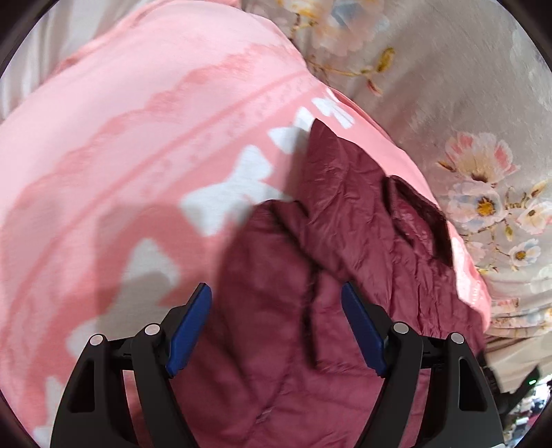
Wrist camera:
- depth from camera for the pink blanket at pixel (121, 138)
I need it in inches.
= 6.1
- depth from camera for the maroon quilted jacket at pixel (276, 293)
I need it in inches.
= 6.6
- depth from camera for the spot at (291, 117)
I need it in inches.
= 11.2
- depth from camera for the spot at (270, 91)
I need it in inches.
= 10.5
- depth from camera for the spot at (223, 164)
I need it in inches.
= 8.0
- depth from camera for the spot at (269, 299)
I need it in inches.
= 6.4
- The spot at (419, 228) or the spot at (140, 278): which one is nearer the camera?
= spot at (140, 278)
